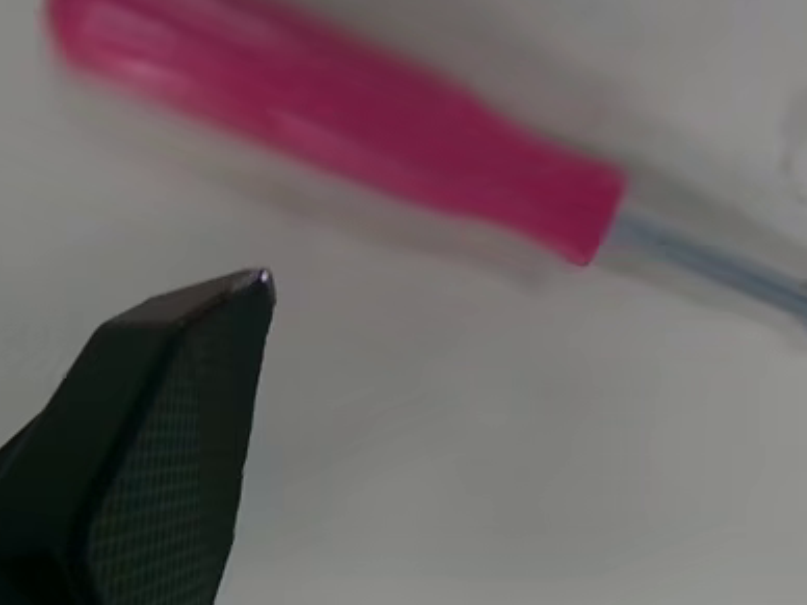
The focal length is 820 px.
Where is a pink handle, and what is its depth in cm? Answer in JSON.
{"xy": [181, 34], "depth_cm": 11.2}
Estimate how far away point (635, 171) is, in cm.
14.1
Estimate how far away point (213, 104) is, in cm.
11.6
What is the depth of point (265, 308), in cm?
9.8
